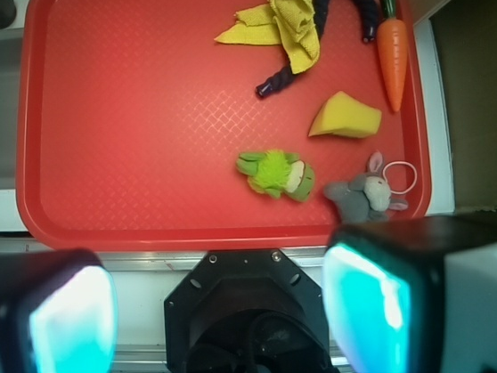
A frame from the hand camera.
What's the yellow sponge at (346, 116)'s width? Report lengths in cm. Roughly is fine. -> 4 centimeters.
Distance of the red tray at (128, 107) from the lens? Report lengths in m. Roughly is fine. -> 0.30 meters.
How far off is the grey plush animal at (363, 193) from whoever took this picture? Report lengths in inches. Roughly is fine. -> 11 inches.
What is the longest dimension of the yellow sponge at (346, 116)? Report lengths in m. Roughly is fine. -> 0.06 meters.
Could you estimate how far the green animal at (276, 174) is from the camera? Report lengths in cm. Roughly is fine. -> 27 centimeters.
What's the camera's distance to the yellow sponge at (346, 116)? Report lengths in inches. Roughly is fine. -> 11 inches.
